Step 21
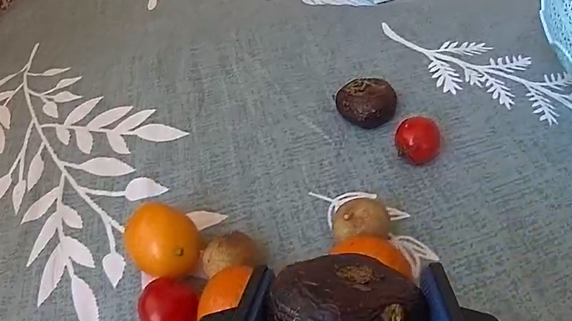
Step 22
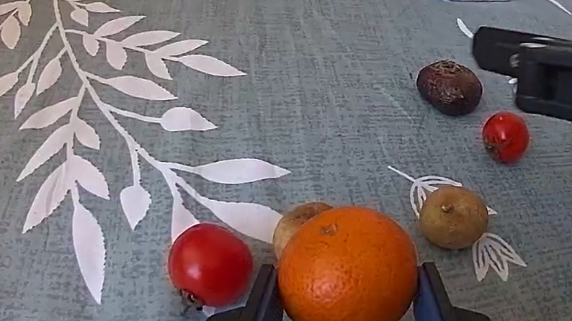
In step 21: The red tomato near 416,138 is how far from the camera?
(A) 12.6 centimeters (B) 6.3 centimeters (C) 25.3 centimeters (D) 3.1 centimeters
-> (C)
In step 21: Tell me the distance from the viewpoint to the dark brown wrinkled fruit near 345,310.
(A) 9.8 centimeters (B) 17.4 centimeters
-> (A)
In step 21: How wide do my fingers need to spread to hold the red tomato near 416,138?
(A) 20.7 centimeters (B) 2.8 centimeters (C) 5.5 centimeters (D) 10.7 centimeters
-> (B)
